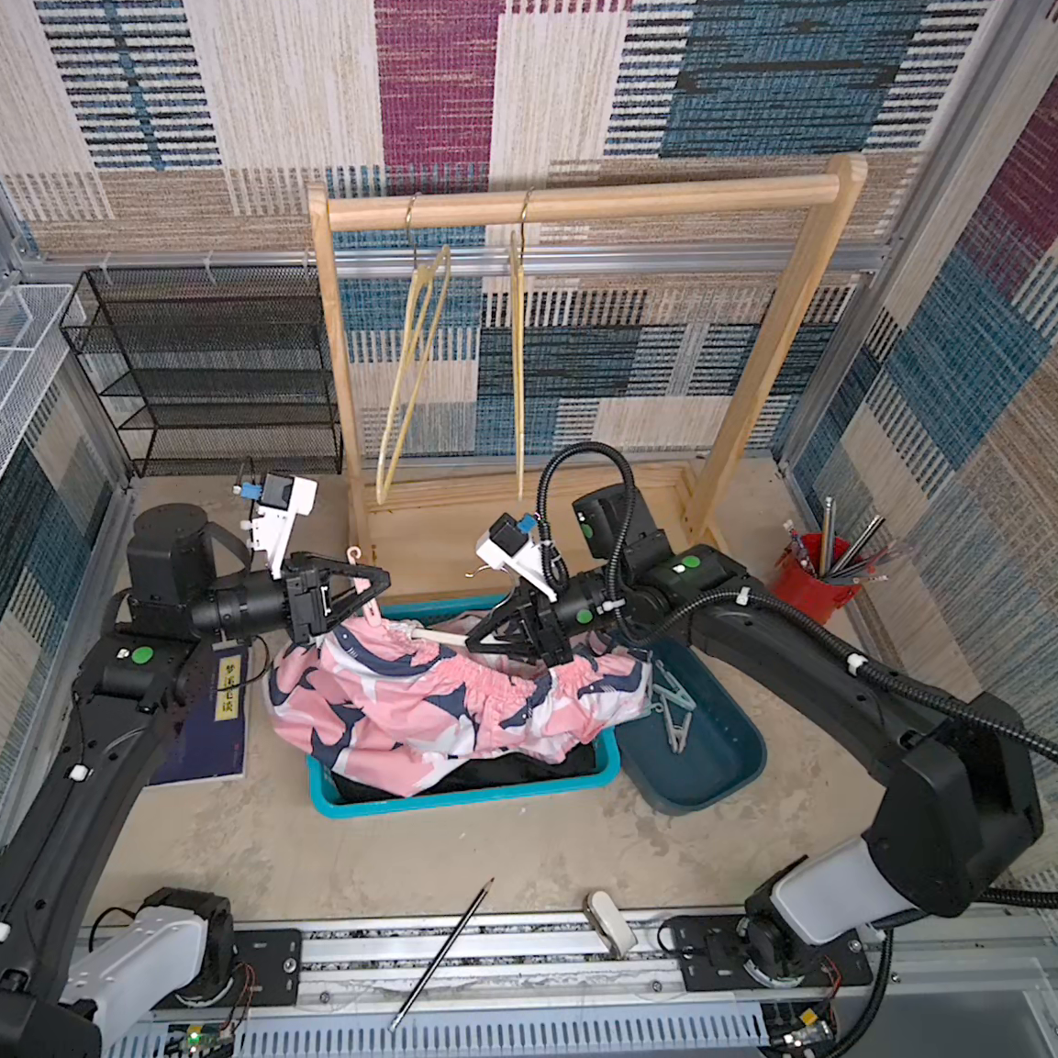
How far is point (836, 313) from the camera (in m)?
1.057
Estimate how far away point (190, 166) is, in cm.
86.4
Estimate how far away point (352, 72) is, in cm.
78.5
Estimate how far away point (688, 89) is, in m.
0.806
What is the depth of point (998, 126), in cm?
80.5
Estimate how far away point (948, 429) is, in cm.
88.8
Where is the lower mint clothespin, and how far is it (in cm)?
(672, 688), 94.1 cm
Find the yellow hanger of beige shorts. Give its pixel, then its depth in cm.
(411, 372), 113.5 cm
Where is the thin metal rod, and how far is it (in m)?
(475, 906), 0.790 m
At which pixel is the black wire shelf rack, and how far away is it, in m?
(201, 371), 1.116 m
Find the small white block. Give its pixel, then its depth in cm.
(611, 927), 75.2 cm
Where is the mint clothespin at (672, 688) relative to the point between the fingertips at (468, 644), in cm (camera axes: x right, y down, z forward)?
28.7, 9.4, 20.5
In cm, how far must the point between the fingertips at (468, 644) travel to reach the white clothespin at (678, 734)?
35.4
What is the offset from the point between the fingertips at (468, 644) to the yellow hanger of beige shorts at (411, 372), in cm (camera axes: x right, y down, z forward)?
-7.1, -37.8, 40.0
